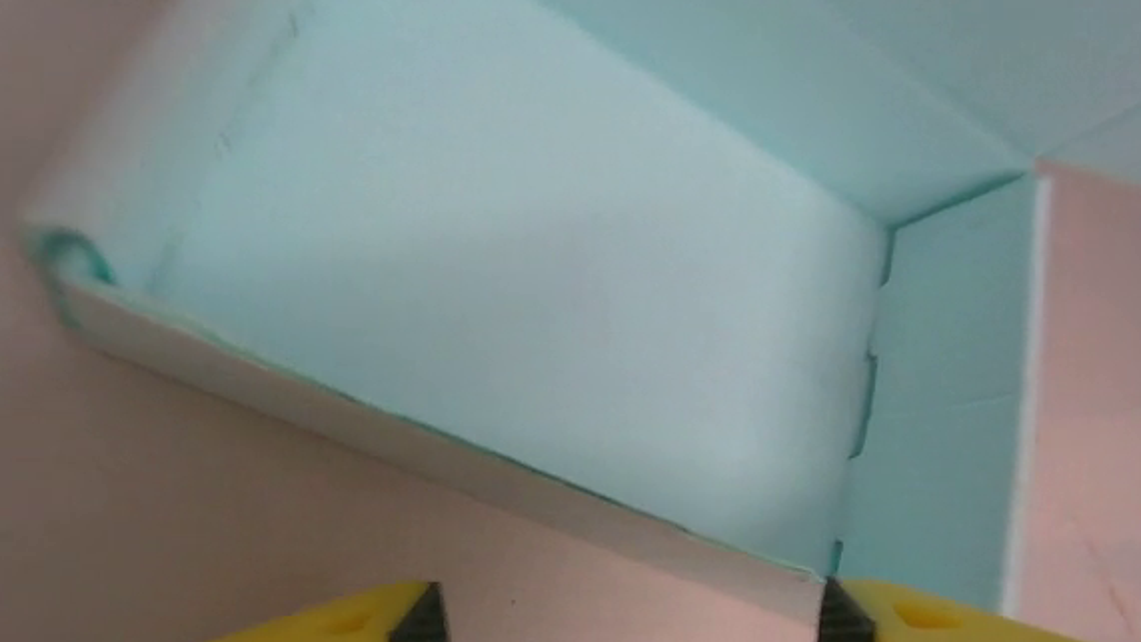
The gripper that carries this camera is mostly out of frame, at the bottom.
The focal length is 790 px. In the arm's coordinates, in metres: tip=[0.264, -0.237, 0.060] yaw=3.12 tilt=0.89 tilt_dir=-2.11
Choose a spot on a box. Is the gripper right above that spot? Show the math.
Box: at (594, 183)
Spot straight below the gripper: (496, 604)
Gap right in the picture ≈ 0.017 m
Gap up in the picture ≈ 0.080 m
Picture right, in the arm's axes = (cos(yaw), sin(yaw)) = (cos(3.12), sin(3.12)) = (-1.000, 0.022)
Picture up, in the arm's axes = (-sin(yaw), cos(yaw)) = (-0.022, -1.000)
Move = gap right · picture right + gap up · picture up = 0.017 · (-1.000, 0.022) + 0.080 · (-0.022, -1.000) = (-0.019, -0.080) m
New position = tip + move = (0.264, -0.237) + (-0.019, -0.080) = (0.245, -0.317) m
Distance to move = √((-0.019)² + (-0.080)²) = 0.082 m
Lined up (within 0.02 m)? 0.082 ≥ 0.02, so no
